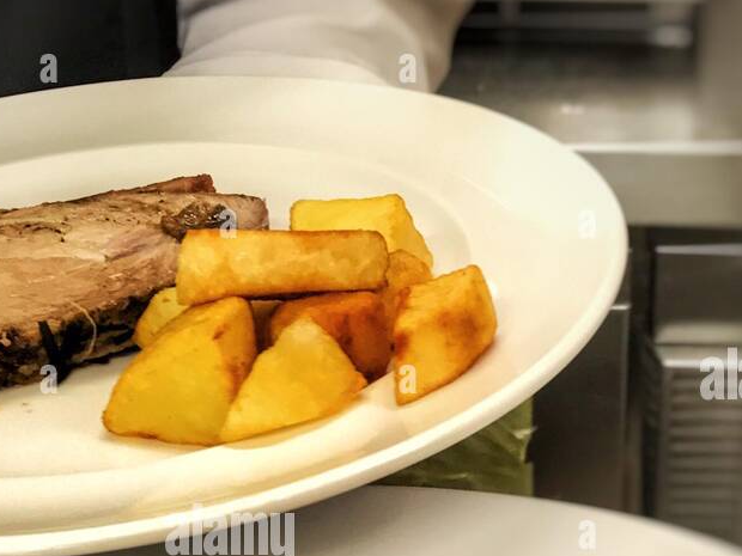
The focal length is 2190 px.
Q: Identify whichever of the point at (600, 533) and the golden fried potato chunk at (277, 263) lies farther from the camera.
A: The golden fried potato chunk at (277, 263).
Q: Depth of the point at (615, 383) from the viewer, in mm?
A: ~606 mm.
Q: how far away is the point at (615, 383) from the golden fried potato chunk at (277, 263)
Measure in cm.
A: ~10.0 cm.
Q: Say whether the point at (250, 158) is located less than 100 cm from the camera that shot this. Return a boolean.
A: True
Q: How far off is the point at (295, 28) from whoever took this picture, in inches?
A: ~34.0 in.
